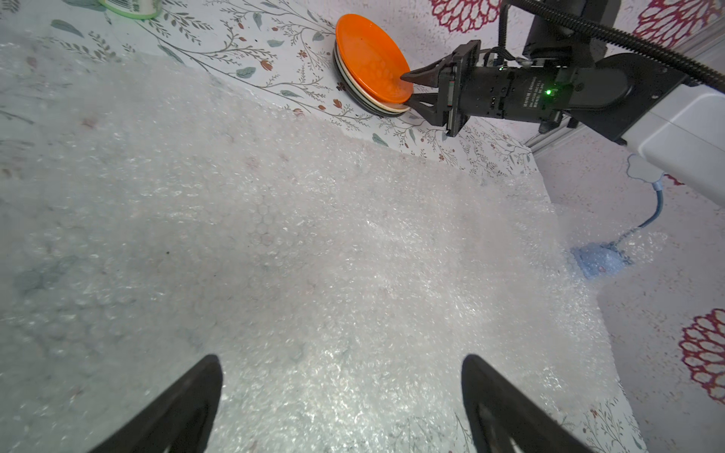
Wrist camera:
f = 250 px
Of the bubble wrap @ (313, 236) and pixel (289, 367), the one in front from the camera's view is pixel (289, 367).
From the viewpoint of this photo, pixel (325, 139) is 324 mm away.
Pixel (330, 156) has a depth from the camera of 317 mm.
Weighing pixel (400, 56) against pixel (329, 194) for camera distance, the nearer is pixel (329, 194).
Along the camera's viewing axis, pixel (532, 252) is 466 mm out.
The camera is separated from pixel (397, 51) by 427 mm.
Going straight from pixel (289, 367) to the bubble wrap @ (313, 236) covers 114 mm.
